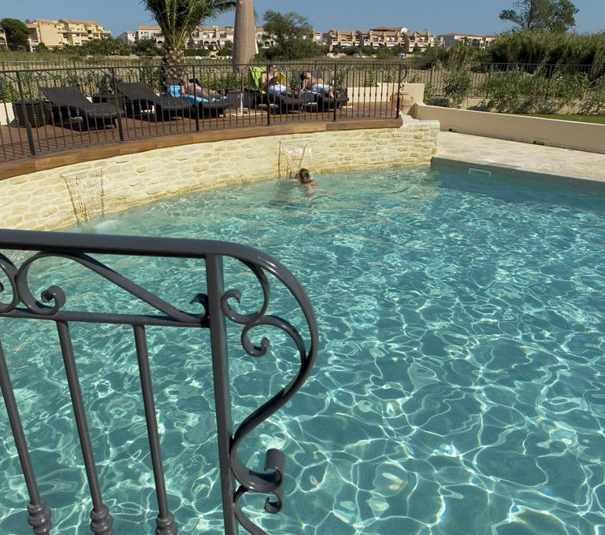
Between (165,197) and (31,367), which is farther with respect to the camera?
(165,197)

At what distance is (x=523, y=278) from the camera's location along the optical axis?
7539 millimetres

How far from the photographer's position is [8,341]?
5801 millimetres

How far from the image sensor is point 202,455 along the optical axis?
4.30 metres

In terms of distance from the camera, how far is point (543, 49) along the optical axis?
22500mm

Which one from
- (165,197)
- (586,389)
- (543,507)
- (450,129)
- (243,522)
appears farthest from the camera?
(450,129)

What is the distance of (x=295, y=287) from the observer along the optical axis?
113cm

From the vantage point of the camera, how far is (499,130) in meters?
16.3

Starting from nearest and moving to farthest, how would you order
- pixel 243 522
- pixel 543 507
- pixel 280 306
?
1. pixel 243 522
2. pixel 543 507
3. pixel 280 306

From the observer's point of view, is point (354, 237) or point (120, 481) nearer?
point (120, 481)

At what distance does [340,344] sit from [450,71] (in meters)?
18.1

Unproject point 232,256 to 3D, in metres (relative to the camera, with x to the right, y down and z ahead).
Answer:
(-0.15, -0.02, 1.11)

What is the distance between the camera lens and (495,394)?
507cm

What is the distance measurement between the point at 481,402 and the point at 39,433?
4115 millimetres

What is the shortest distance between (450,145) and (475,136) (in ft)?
7.10

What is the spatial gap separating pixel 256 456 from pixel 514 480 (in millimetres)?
2115

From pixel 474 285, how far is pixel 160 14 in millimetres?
13089

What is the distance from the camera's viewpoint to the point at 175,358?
560 centimetres

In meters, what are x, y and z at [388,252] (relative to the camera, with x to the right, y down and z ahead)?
(1.42, -0.25, 8.35)

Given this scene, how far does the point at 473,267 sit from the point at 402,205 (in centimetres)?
296

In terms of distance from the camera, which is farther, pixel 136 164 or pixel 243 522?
pixel 136 164

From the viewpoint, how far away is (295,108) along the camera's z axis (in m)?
14.7

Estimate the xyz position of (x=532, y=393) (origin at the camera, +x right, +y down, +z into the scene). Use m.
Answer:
(2.30, 1.27, 5.09)
